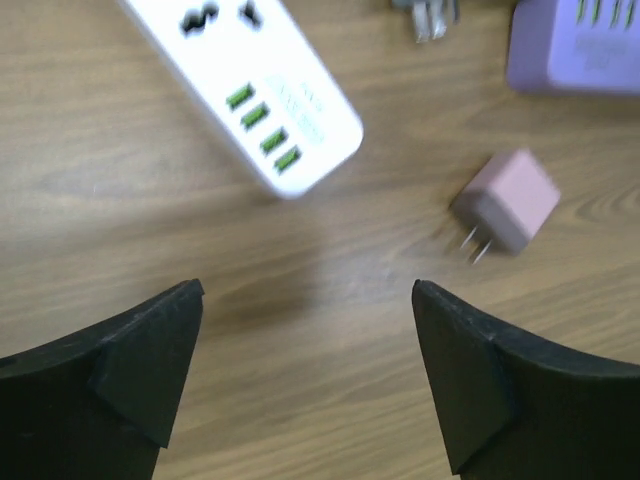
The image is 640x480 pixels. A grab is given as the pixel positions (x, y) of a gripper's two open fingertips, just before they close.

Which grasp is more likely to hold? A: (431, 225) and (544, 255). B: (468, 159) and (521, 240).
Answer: B

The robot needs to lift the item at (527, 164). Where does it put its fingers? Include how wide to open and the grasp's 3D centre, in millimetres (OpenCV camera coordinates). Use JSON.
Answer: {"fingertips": [[480, 261], [512, 145]], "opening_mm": 69, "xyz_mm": [99, -24, 223]}

